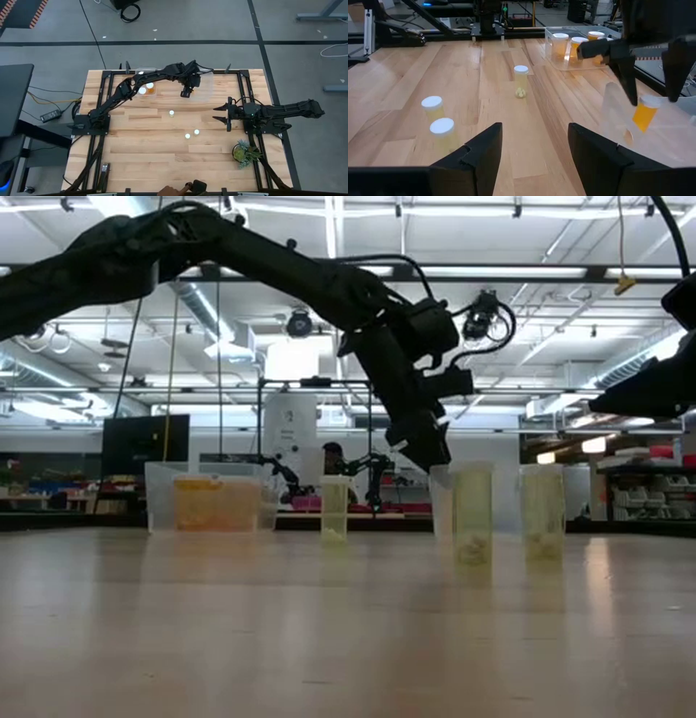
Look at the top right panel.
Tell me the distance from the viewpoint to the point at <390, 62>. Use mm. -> The point at <390, 62> sits about 489 millimetres away.
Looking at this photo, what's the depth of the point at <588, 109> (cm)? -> About 33.6 centimetres.
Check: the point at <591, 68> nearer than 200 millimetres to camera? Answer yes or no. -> no
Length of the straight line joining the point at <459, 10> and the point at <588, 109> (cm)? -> Somewhere around 94.9 centimetres.
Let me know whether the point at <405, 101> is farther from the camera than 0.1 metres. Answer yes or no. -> yes
